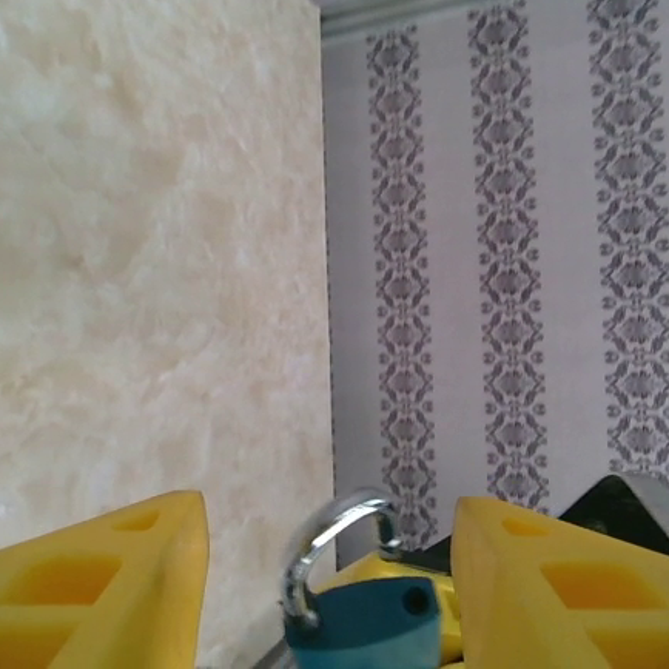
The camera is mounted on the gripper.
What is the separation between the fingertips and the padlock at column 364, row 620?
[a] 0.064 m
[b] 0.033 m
a
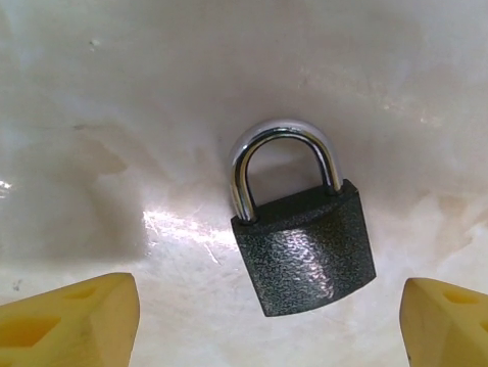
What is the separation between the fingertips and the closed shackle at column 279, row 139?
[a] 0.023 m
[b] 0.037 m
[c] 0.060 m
b
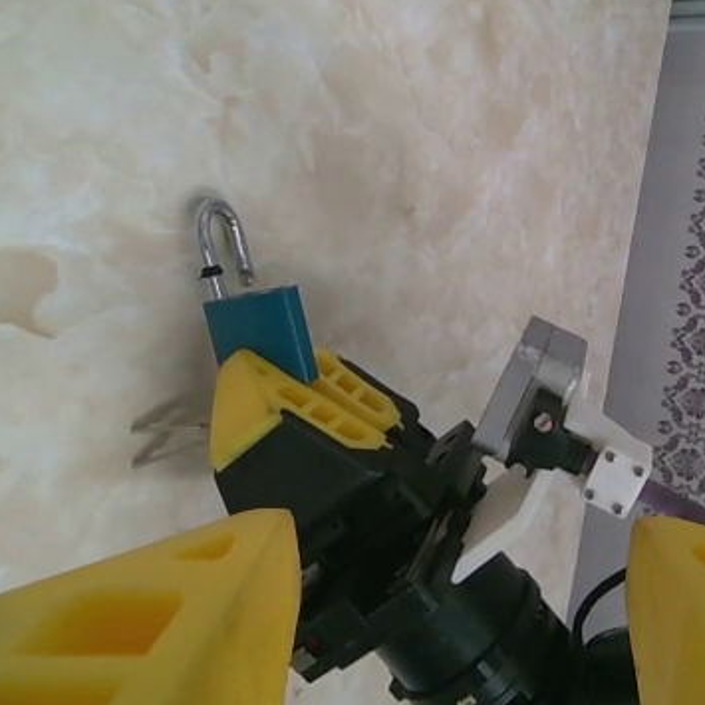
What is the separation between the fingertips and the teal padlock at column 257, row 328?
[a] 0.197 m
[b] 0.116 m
a
